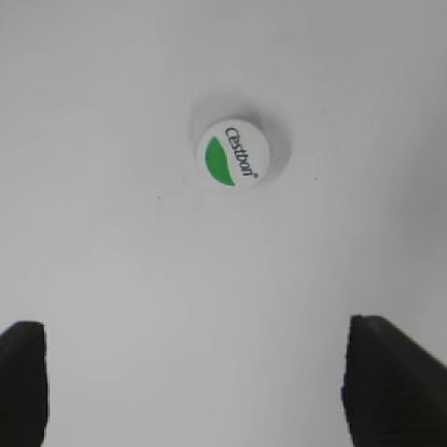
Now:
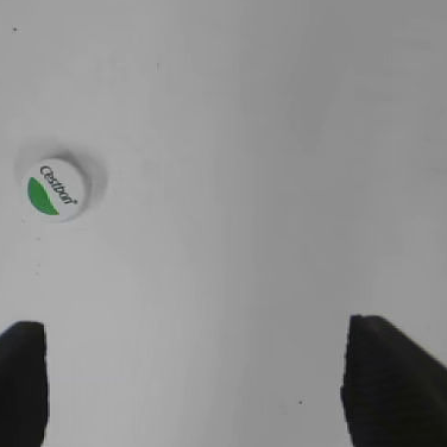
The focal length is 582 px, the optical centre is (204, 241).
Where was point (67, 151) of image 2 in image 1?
[254, 113]
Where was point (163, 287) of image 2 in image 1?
[321, 287]
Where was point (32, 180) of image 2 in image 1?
[214, 140]
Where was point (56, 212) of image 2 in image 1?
[232, 182]
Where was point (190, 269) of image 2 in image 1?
[358, 274]
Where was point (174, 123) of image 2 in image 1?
[386, 105]
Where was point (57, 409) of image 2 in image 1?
[173, 390]
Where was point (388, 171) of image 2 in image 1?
out of view
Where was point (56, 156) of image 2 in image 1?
[244, 117]
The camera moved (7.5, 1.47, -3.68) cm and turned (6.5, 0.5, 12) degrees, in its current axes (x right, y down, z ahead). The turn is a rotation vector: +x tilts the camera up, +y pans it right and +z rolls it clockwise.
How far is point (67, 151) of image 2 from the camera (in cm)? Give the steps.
Match in image 1: (254, 113)
Lens distortion: small
With the camera's turn undone = (254, 113) rotated by (-6.5, -0.5, -12) degrees = (228, 174)
Disparity in x = 228 − 67 = 161 px
Pixels from centre = 228 − 204 = 24 px
Depth = (focal length × move right − pixels from centre × move ahead) / disparity = (582 × 7.5 − 24 × (-3.68)) / 161 = (4365 − (-88.32)) / 161 = 4453.32 / 161 = 27.7 cm
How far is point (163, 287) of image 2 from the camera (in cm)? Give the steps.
Match in image 1: (321, 287)
Lens distortion: small
With the camera's turn undone = (321, 287) rotated by (-6.5, -0.5, -12) degrees = (331, 328)
Disparity in x = 331 − 163 = 168 px
Pixels from centre = 331 − 204 = 127 px
Depth = (focal length × move right − pixels from centre × move ahead) / disparity = (582 × 7.5 − 127 × (-3.68)) / 168 = (4365 − (-467.36)) / 168 = 4832.36 / 168 = 28.8 cm
